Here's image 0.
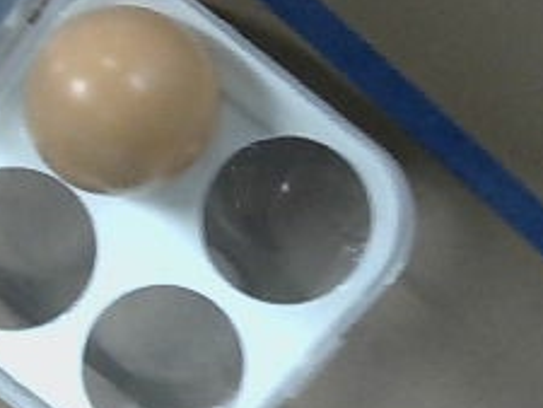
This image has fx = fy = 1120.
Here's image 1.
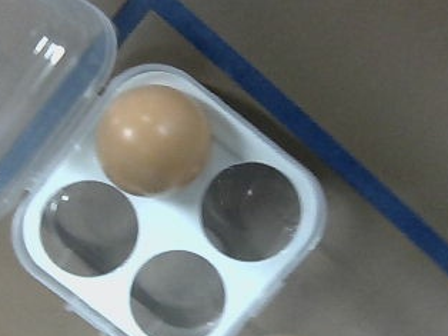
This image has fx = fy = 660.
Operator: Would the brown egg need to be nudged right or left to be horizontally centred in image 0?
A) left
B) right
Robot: B
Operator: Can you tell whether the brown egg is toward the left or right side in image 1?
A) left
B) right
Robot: A
